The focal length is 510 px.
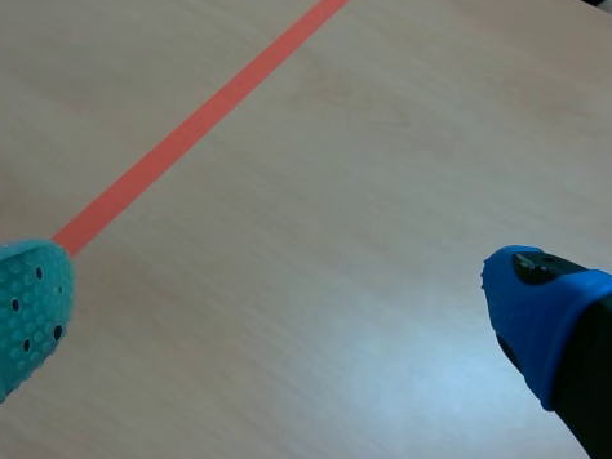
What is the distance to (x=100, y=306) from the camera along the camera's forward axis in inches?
12.04

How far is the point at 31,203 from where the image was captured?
338 mm

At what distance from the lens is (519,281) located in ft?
0.310

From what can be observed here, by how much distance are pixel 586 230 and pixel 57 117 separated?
402 mm

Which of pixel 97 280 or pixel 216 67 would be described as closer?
pixel 97 280

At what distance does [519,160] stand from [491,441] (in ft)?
0.735

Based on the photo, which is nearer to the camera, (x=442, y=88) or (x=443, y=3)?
(x=442, y=88)

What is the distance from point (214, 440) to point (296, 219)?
152 mm

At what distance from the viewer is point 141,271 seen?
32.0 centimetres

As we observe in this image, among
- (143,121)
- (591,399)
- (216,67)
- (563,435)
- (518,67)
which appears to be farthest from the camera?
(518,67)

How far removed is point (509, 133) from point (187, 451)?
0.341m

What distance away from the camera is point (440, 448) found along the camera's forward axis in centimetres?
28.0

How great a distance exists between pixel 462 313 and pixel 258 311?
0.435 ft

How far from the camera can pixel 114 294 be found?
311 mm

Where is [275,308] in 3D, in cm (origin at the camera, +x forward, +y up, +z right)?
(31.6, -5.0, -1.9)

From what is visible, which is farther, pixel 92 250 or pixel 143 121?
pixel 143 121

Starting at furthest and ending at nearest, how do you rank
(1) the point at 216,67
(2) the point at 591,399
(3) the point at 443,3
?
(3) the point at 443,3, (1) the point at 216,67, (2) the point at 591,399

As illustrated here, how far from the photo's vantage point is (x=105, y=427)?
0.887 feet

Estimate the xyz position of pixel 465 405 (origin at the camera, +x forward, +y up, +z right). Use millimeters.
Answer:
(294, -106, 95)

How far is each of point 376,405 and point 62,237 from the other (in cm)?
22.2

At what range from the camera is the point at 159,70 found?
1.356 ft

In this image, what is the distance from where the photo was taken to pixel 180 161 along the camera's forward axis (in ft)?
1.205

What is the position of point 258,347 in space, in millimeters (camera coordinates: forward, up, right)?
(302, -71, -28)
